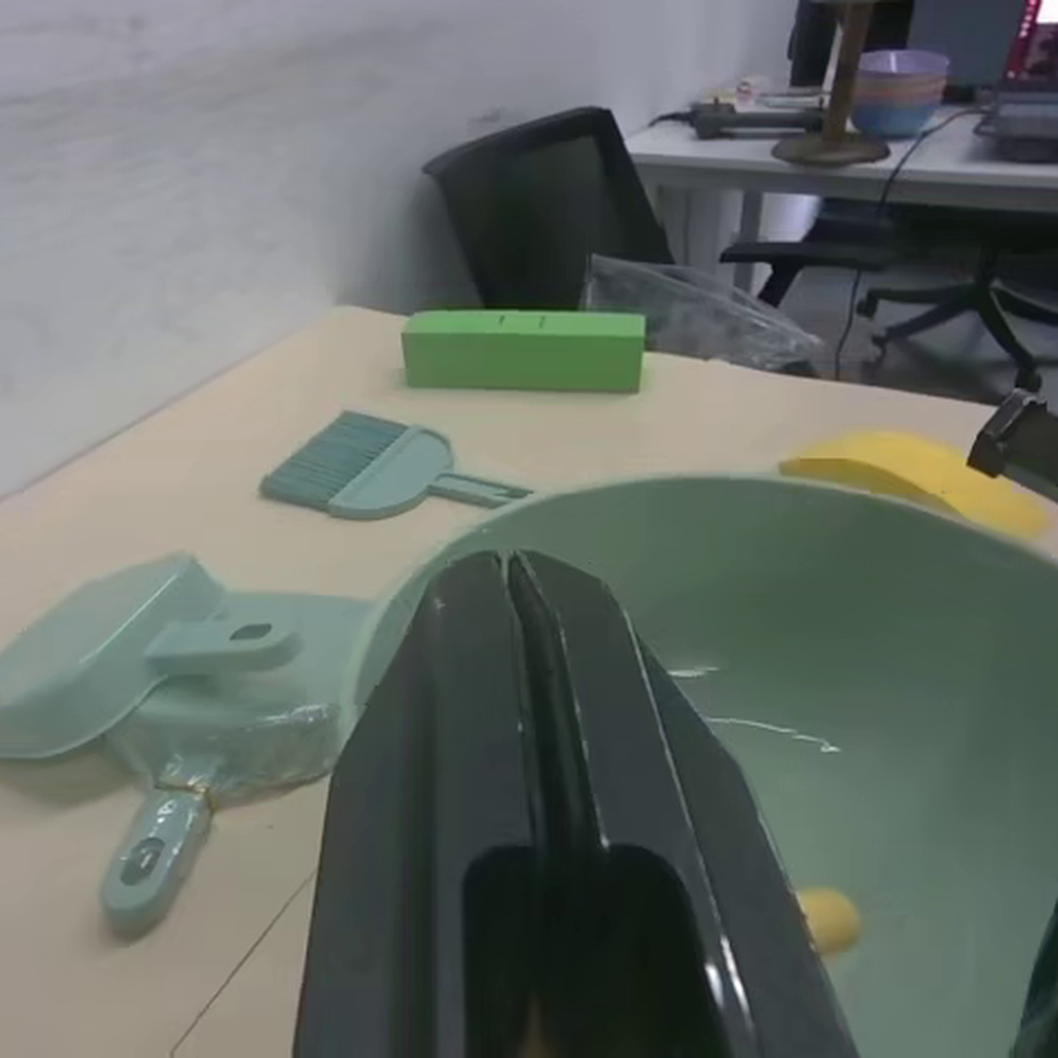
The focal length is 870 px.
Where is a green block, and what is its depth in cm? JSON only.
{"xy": [455, 351], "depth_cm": 69.3}
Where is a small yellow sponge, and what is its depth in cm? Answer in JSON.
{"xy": [915, 468], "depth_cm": 48.9}
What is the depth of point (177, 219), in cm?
66.6
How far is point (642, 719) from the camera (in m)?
0.07
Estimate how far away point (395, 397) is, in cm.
69.8
